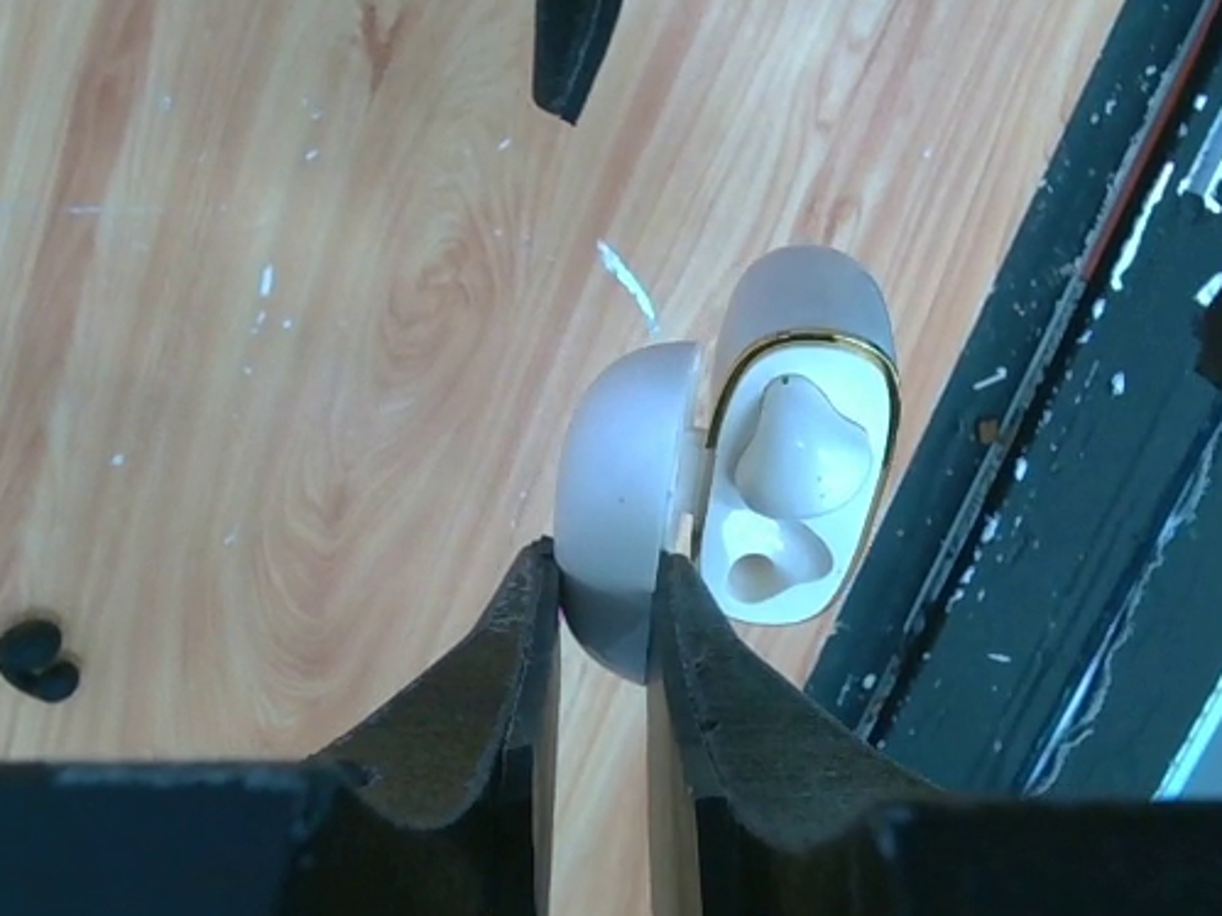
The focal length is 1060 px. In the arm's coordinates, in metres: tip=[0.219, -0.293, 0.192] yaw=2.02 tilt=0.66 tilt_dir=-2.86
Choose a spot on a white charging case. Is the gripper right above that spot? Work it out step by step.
White charging case: pixel (767, 473)
Where the gripper would land: (532, 360)
Gap right in the image ≈ 0.016 m
Gap up in the image ≈ 0.020 m, ignoring height (the point only appears below the landing spot because of the viewpoint)
Image right, in the arm's axes = (cos(yaw), sin(yaw)) = (cos(2.02), sin(2.02)) = (-0.434, 0.901)
Image up, in the arm's axes = (-sin(yaw), cos(yaw)) = (-0.901, -0.434)
Move = gap right × image right + gap up × image up = 0.016 × (-0.434, 0.901) + 0.020 × (-0.901, -0.434) = (-0.025, 0.006) m
Goal = tip + move = (0.219, -0.293) + (-0.025, 0.006) = (0.194, -0.287) m
Distance to move = √((-0.025)² + 0.006²) = 0.026 m
Lined up (within 0.02 m)? 0.026 ≥ 0.02, so no
